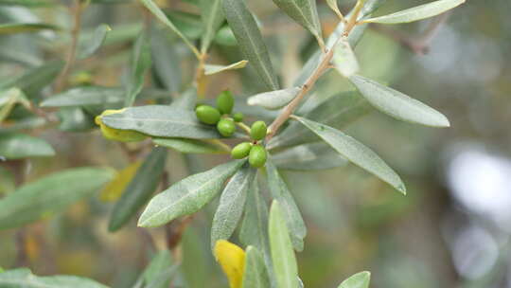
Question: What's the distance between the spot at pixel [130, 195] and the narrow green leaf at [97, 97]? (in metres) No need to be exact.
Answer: 0.05

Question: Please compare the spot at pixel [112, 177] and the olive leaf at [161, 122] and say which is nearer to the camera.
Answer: olive leaf at [161, 122]

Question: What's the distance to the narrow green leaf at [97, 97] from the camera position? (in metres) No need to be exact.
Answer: 0.38

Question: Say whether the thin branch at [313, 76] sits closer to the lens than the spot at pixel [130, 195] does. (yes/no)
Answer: Yes.

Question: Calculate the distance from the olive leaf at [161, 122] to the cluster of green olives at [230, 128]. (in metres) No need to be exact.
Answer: 0.03

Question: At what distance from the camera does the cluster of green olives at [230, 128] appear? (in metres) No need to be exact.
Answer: 0.35

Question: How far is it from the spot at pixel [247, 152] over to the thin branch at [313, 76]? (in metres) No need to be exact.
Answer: 0.04

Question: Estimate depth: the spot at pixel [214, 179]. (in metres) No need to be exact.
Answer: 0.33

